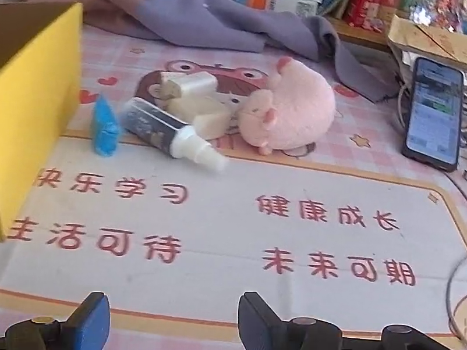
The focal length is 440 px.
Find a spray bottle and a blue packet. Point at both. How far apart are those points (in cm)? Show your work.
Spray bottle: at (168, 135), depth ≈ 39.3 cm
Blue packet: at (105, 124), depth ≈ 38.3 cm
Difference in the image plane ≈ 5.7 cm
Depth difference = 39.3 - 38.3 = 1.0 cm
Total distance = √(difference in the image plane² + depth difference²) = √(5.7² + 1.0²) = 5.8 cm
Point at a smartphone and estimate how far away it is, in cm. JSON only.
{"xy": [435, 110], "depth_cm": 47.0}
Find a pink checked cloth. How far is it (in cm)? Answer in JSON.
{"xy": [360, 137], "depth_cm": 48.1}
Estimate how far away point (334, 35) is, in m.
0.593
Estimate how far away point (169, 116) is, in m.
0.403
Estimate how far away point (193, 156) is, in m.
0.389
